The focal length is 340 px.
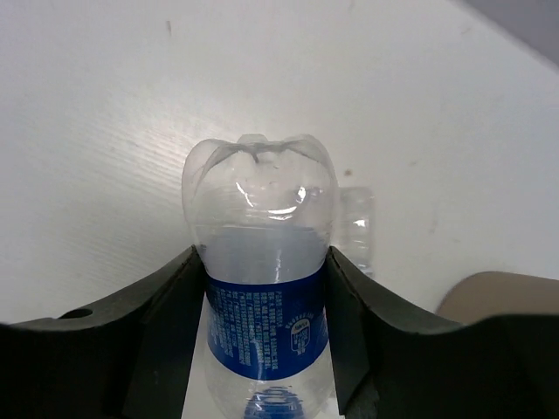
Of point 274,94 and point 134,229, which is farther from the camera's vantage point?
point 274,94

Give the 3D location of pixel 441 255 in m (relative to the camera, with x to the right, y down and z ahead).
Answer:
(0.172, 0.043, 0.361)

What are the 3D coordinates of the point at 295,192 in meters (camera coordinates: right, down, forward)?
(0.007, -0.010, 0.151)

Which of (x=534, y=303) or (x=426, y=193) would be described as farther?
(x=426, y=193)

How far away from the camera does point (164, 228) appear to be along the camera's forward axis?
0.294m

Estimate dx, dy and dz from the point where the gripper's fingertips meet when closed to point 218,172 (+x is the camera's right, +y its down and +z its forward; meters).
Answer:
(-0.020, -0.035, 0.001)

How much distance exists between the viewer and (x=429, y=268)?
14.11 inches

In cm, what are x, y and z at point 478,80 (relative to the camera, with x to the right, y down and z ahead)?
(21.2, -14.3, 36.1)

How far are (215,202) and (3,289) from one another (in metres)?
0.236

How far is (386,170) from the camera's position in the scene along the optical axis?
0.341 meters

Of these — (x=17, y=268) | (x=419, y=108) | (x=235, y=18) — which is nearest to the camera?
(x=17, y=268)

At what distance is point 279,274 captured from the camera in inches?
4.88

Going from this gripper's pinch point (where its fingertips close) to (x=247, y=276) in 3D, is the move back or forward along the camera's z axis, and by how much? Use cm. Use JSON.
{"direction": "back", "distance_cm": 2.6}

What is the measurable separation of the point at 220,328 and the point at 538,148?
16.68 inches

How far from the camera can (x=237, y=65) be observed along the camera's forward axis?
11.87 inches

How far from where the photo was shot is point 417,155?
34.9 cm

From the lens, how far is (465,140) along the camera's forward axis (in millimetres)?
362

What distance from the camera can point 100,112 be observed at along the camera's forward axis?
0.278 meters

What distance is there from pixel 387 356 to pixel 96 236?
0.280 meters

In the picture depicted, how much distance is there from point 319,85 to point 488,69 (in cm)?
19.6

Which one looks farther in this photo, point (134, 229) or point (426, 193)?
point (426, 193)

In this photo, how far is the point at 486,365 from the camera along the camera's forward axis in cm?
3.8

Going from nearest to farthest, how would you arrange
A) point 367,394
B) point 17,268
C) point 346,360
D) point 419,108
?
point 367,394, point 346,360, point 17,268, point 419,108

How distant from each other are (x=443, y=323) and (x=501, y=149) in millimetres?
381

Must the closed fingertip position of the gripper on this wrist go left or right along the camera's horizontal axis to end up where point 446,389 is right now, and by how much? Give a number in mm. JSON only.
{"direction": "right", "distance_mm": 29}

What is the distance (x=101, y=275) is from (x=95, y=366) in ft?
0.830

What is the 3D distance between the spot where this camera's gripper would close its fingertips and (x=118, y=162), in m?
0.194
